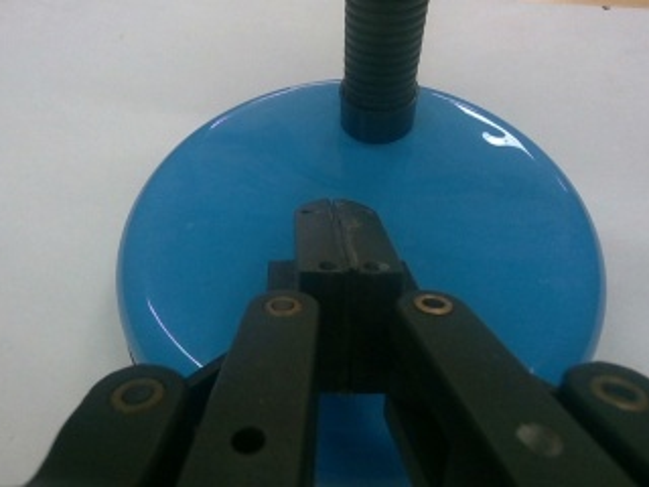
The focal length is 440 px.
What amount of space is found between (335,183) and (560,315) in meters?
0.07

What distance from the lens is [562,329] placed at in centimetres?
10.9

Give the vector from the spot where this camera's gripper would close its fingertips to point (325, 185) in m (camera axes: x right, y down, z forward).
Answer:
(-0.002, -0.024, 0.019)

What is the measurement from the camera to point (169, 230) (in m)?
0.12

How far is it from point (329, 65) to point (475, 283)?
0.14 meters

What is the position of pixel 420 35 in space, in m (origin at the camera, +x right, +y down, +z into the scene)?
(0.027, -0.059, 0.127)

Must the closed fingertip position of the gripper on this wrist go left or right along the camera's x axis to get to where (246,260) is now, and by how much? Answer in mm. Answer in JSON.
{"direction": "left", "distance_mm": 23}

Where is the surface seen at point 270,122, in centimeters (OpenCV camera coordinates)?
(-1.8, -4.1, 14.8)

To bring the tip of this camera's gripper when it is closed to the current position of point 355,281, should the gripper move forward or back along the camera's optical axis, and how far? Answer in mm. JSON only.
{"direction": "back", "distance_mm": 34}

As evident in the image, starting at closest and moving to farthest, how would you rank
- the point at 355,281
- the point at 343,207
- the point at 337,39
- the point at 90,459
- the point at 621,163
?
1. the point at 90,459
2. the point at 355,281
3. the point at 343,207
4. the point at 621,163
5. the point at 337,39

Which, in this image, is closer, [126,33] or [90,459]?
[90,459]

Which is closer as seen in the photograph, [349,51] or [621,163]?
[349,51]

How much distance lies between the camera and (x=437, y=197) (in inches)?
5.09

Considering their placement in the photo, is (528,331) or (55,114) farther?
(55,114)

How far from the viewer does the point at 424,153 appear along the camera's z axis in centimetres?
14.0

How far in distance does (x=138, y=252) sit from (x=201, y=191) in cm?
2.6

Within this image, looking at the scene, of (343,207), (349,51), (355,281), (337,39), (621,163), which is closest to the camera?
(355,281)

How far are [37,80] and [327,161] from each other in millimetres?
176

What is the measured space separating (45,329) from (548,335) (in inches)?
5.62

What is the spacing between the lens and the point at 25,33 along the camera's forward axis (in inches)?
9.59

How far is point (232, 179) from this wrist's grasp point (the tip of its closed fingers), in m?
0.04

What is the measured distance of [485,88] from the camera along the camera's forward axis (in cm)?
20.1

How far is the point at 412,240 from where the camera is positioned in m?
0.12

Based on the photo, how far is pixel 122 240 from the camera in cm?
12.4

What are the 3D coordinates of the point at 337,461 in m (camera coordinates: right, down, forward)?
(0.002, 0.041, 0.083)

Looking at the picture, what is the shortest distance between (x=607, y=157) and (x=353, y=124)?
0.10 meters

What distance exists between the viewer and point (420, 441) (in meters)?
0.07
